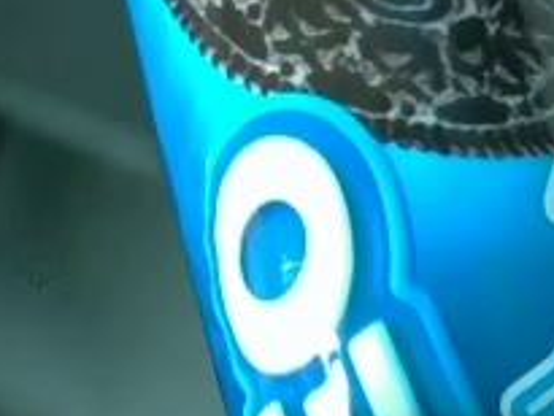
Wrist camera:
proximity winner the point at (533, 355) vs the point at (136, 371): the point at (533, 355)
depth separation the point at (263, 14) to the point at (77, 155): 32 centimetres
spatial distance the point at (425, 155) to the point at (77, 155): 34 centimetres
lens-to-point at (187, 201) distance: 8 centimetres
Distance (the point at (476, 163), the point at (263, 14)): 2 centimetres
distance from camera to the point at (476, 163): 6 centimetres
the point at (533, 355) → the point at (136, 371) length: 34 centimetres
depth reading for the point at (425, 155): 6 centimetres
